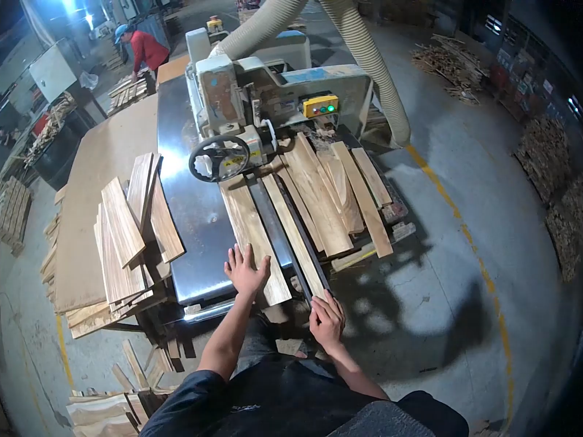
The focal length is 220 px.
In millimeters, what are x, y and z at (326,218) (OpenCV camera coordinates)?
(117, 0, 742)

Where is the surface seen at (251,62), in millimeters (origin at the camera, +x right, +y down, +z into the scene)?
(-118, -524, 610)

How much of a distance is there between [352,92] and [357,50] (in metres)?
0.215

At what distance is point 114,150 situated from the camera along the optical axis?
99.7cm

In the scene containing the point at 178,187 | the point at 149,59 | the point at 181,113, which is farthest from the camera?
the point at 149,59

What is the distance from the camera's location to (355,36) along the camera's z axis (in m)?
0.683

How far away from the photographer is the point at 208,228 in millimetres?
756

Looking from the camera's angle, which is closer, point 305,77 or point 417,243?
point 305,77

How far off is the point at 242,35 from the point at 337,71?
0.400 metres

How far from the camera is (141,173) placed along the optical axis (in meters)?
0.831

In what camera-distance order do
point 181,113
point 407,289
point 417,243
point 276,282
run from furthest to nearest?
point 417,243 → point 407,289 → point 181,113 → point 276,282

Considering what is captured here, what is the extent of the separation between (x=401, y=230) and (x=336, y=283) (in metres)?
0.793

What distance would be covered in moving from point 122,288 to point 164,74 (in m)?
1.896

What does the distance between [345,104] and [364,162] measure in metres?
0.321

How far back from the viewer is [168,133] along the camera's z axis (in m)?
0.998

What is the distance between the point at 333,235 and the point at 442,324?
59.19 inches

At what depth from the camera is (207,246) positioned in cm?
72.3

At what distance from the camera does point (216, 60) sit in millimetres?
542

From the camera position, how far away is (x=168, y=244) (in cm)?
70.7

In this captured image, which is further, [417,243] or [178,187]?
[417,243]

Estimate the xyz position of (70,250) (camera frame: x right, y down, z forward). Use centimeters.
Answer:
(-111.2, 16.4, 70.8)

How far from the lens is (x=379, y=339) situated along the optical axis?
1341 mm

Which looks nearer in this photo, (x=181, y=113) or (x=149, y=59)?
(x=181, y=113)
